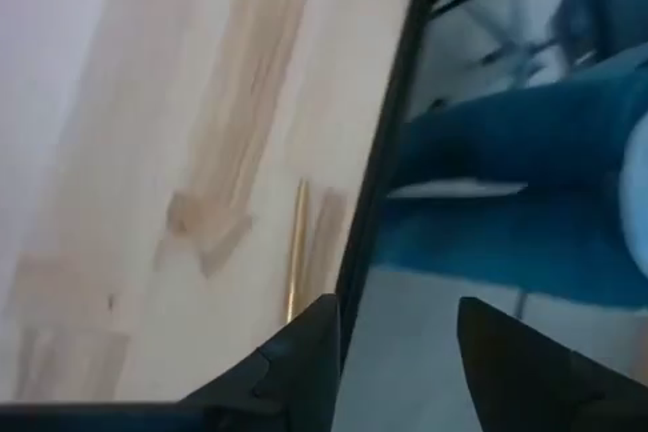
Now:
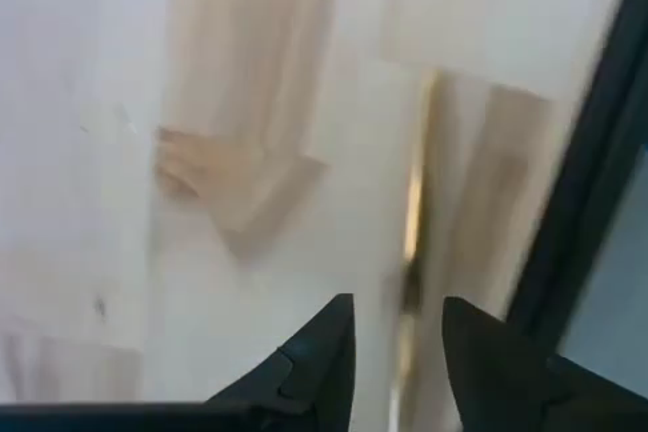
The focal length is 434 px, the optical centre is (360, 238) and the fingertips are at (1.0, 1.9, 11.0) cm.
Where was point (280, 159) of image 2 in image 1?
[234, 214]
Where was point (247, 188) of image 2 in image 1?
[215, 229]
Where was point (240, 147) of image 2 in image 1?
[215, 205]
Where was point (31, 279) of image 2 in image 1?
[65, 283]
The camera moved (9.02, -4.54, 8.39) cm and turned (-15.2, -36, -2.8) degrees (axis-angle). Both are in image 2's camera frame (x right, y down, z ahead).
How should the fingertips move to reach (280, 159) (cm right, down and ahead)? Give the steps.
Match in image 1: (234, 214)
Lens distortion: small
Without the rotation = (234, 214) rotated by (15.2, 36, 2.8) degrees = (524, 88)
Disparity in x = 524 - 280 = 244 px
Pixels from centre = 524 - 360 = 164 px
Depth = (focal length * move right - pixels from centre * move ahead) / disparity = (434 * 9.02 - 164 * 8.39) / 244 = (3914.68 - 1375.96) / 244 = 2538.72 / 244 = 10.4 cm
Right of the camera = (x - centre x) * depth / focal length = (280 - 360) * 10.4 / 434 = -1.9 cm
Down from the camera = (y - centre y) * depth / focal length = (159 - 238) * 10.4 / 434 = -1.9 cm
From the fingertips = (right, down, depth) - fingertips = (-1.9, -1.9, 10.4) - (1.0, 1.9, 11.0) = (-2.9, -3.8, -0.6) cm
If I closed now, would that point be between the fingertips? no
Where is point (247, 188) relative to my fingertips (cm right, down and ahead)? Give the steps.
Match in image 1: (215, 229)
Lens distortion: small
Without the rotation = (215, 229) rotated by (15.2, 36, 2.8) degrees = (502, 106)
Disparity in x = 502 - 247 = 255 px
Pixels from centre = 502 - 360 = 142 px
Depth = (focal length * move right - pixels from centre * move ahead) / disparity = (434 * 9.02 - 142 * 8.39) / 255 = (3914.68 - 1191.38) / 255 = 2723.3 / 255 = 10.7 cm
Right of the camera = (x - centre x) * depth / focal length = (247 - 360) * 10.7 / 434 = -2.8 cm
Down from the camera = (y - centre y) * depth / focal length = (188 - 238) * 10.7 / 434 = -1.2 cm
From the fingertips = (right, down, depth) - fingertips = (-2.8, -1.2, 10.7) - (1.0, 1.9, 11.0) = (-3.8, -3.1, -0.3) cm
If I closed now, would that point be between the fingertips? no
